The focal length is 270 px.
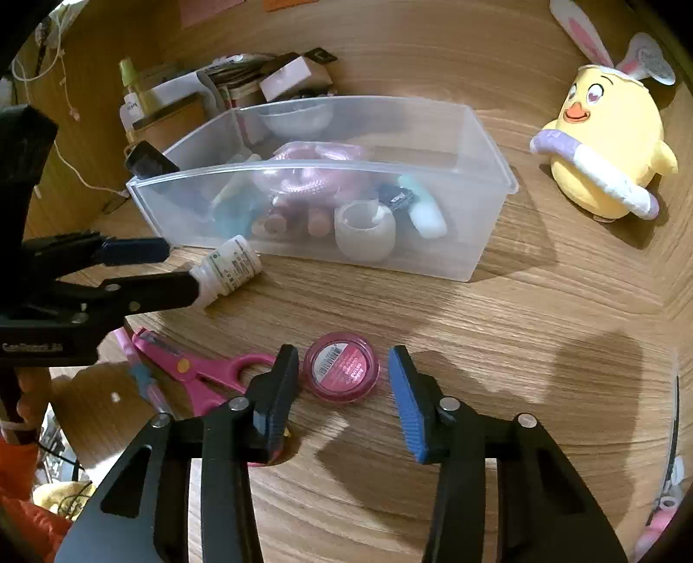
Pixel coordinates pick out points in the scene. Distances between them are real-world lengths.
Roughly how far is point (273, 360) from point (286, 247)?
7.7 cm

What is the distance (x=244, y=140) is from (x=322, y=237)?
0.693 feet

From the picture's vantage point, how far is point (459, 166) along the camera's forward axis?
0.731ft

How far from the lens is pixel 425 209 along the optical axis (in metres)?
0.122

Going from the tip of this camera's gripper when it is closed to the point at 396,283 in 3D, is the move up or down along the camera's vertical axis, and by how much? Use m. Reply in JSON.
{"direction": "up", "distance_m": 0.039}

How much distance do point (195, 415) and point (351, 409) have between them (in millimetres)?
82

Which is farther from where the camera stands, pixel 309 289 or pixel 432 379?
pixel 309 289

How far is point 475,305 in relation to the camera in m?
0.146

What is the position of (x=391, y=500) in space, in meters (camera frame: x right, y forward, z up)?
(0.022, 0.088, -0.093)

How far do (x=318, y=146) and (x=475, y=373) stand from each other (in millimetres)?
214

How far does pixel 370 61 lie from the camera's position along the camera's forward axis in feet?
0.859

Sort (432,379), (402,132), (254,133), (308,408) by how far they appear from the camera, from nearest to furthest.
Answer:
(432,379) → (308,408) → (402,132) → (254,133)

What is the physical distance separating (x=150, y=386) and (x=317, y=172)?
5.92 inches

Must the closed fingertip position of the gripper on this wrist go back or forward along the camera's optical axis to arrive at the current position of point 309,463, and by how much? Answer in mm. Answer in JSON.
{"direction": "back", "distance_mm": 27}

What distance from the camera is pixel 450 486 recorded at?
0.147 feet

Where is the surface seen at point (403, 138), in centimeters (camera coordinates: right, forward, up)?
(6.1, 22.9, 14.7)

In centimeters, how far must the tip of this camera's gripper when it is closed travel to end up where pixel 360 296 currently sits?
4.4

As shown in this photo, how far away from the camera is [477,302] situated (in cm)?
14.7

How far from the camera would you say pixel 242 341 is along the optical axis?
146 mm

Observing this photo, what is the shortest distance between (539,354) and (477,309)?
49 mm

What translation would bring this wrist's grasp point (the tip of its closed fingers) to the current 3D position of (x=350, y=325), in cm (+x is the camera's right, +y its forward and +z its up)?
(0.4, 1.8, 1.5)

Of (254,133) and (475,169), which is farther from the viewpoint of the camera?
(254,133)

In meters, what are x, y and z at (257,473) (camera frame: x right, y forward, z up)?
(-0.040, 0.100, -0.088)

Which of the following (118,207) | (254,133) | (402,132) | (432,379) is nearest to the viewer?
(432,379)

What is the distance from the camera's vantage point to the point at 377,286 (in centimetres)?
16.2

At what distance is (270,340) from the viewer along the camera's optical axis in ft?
0.477

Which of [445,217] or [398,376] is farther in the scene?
[445,217]
